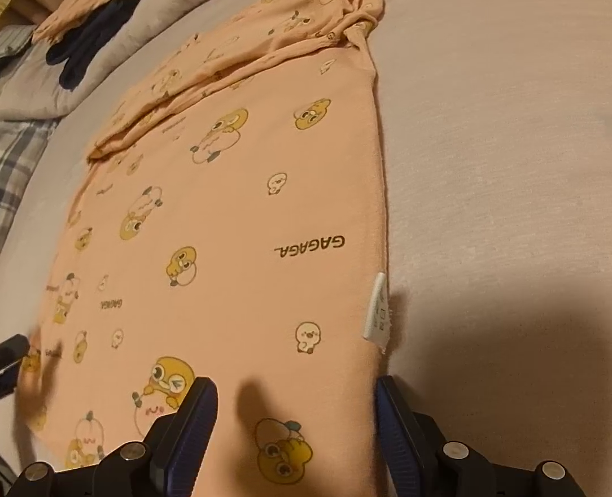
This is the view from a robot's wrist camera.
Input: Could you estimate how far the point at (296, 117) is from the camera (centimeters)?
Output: 18.6
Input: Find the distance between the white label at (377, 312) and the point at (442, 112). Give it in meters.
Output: 0.101
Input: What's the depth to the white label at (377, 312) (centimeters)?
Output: 10.9
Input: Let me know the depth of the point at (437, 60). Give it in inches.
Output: 6.4
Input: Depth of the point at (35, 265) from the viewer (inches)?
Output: 14.6
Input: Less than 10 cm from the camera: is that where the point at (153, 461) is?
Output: Yes.
